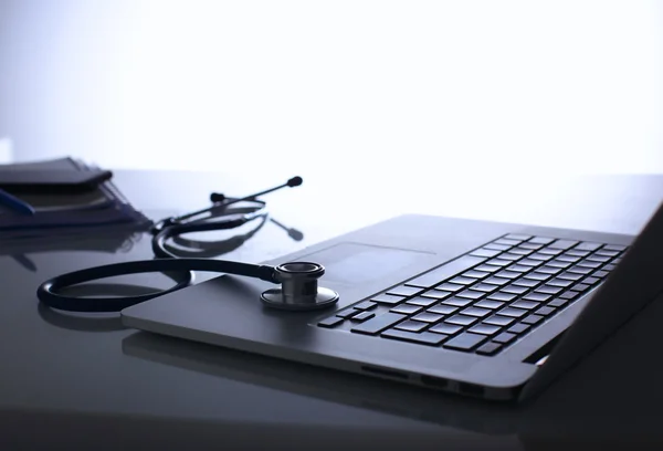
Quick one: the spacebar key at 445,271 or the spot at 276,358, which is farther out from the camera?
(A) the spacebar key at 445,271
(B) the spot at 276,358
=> A
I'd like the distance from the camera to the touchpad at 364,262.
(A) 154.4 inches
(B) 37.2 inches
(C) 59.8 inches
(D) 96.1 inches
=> B
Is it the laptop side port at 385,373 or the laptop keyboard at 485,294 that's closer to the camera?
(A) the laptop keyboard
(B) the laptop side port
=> B
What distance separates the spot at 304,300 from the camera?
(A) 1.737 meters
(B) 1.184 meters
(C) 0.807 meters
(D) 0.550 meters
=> C
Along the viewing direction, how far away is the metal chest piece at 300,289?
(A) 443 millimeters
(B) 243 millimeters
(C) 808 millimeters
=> C
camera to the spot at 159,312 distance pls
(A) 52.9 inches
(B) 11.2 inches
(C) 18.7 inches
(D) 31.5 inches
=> D
